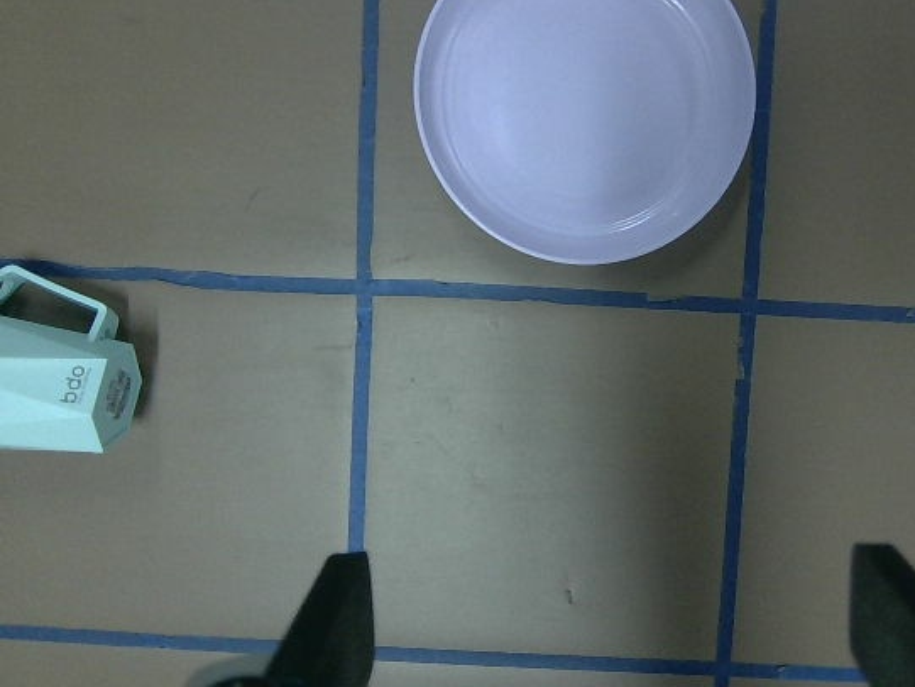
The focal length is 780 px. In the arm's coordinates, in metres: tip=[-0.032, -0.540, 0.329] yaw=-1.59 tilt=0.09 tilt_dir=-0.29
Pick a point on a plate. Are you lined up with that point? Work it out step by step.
Plate: pixel (584, 88)
Spot straight below the gripper: (558, 358)
Error right in the image ≈ 0.019 m
Error up in the image ≈ 0.166 m
Image right, in the arm's axes = (cos(yaw), sin(yaw)) = (cos(-1.59), sin(-1.59)) = (-0.019, -1.000)
Image up, in the arm's axes = (-sin(yaw), cos(yaw)) = (1.000, -0.019)
Move = error right * image right + error up * image up = 0.019 * (-0.019, -1.000) + 0.166 * (1.000, -0.019) = (0.166, -0.022) m
Target = tip + move = (-0.032, -0.540) + (0.166, -0.022) = (0.134, -0.562) m
Distance to move = sqrt(0.166^2 + (-0.022)^2) = 0.167 m
Lined up (within 0.02 m)? 0.167 >= 0.02, so no
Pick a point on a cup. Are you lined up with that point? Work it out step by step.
Cup: pixel (65, 405)
Spot straight below the gripper: (558, 358)
Error right in the image ≈ -0.275 m
Error up in the image ≈ -0.012 m
Image right, in the arm's axes = (cos(yaw), sin(yaw)) = (cos(-1.59), sin(-1.59)) = (-0.019, -1.000)
Image up, in the arm's axes = (-sin(yaw), cos(yaw)) = (1.000, -0.019)
Move = error right * image right + error up * image up = -0.275 * (-0.019, -1.000) + (-0.012) * (1.000, -0.019) = (-0.007, 0.275) m
Target = tip + move = (-0.032, -0.540) + (-0.007, 0.275) = (-0.039, -0.265) m
Distance to move = sqrt((-0.007)^2 + 0.275^2) = 0.275 m
Lined up (within 0.02 m)? 0.275 >= 0.02, so no
